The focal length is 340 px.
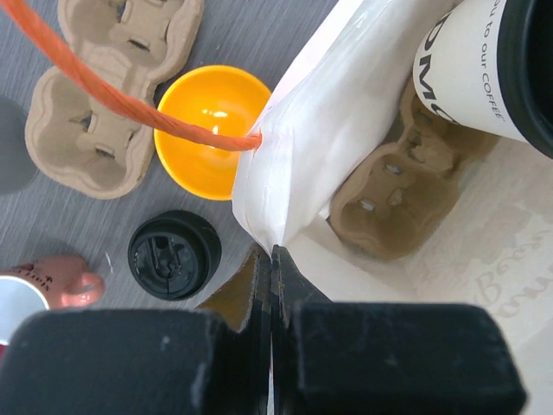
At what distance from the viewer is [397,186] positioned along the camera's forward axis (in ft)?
1.133

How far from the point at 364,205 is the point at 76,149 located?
28.9 centimetres

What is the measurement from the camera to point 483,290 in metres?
0.221

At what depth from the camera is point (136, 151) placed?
0.293 meters

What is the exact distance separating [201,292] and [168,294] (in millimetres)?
52

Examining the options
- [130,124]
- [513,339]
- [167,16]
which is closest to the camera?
[513,339]

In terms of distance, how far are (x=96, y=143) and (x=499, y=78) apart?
33.5 cm

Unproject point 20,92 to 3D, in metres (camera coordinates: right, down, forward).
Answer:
(-0.258, -0.117, 0.336)

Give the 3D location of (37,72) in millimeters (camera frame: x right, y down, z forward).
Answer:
(-237, -136, 332)

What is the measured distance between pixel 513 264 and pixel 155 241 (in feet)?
0.954

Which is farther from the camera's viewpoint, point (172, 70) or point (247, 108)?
point (247, 108)

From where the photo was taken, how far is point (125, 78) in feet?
0.915

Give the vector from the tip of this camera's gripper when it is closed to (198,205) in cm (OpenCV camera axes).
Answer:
(-8.1, -2.2, 21.1)

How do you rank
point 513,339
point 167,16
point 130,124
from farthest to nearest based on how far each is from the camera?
point 130,124 > point 167,16 > point 513,339

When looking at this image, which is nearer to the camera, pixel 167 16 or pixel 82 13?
pixel 82 13

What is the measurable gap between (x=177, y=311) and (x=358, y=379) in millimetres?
18

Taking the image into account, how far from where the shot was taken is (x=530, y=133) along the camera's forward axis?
0.374ft

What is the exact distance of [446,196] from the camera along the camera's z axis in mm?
332

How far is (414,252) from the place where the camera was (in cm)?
33.8

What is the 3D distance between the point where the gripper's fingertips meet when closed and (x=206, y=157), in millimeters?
193

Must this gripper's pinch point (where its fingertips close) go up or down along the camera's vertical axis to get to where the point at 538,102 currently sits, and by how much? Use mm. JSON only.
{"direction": "up", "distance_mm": 53}

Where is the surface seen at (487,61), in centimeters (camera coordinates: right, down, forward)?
(7.6, -5.4, 12.2)

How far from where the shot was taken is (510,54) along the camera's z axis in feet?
0.354

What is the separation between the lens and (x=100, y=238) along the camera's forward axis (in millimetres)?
370

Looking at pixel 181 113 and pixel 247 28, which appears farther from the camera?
pixel 247 28

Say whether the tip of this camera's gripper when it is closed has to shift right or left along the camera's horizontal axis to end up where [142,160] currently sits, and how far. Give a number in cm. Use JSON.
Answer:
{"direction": "left", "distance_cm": 11.4}

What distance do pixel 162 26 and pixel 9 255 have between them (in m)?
0.301
